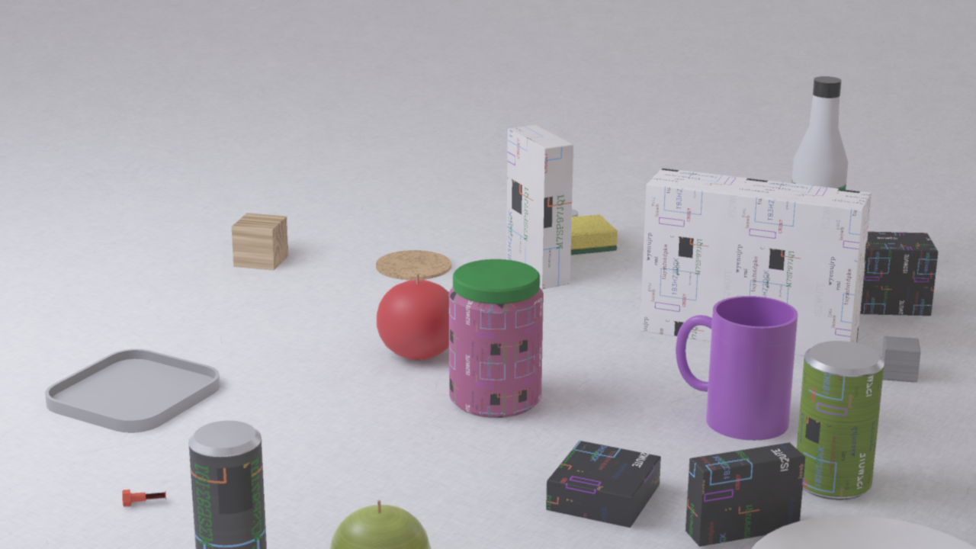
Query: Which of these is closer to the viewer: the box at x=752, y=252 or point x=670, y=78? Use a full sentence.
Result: Weighing the box at x=752, y=252 against point x=670, y=78 for camera distance, the nearer is the box at x=752, y=252.
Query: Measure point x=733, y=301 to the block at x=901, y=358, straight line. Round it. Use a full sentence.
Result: Point x=733, y=301 and the block at x=901, y=358 sit about 0.2 meters from each other.
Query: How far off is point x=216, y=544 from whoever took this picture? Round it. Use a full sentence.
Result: From where the picture was taken, point x=216, y=544 is about 1.2 meters away.
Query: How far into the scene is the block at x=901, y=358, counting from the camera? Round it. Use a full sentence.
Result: The block at x=901, y=358 lies at roughly 1.6 meters from the camera.
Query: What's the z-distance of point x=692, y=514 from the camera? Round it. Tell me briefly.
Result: Point x=692, y=514 lies at roughly 1.3 meters from the camera.
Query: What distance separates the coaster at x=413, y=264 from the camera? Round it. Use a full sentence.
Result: The distance from the camera to the coaster at x=413, y=264 is 1.9 meters.
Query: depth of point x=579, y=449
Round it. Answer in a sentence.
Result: The distance from the camera to point x=579, y=449 comes out to 1.4 meters.
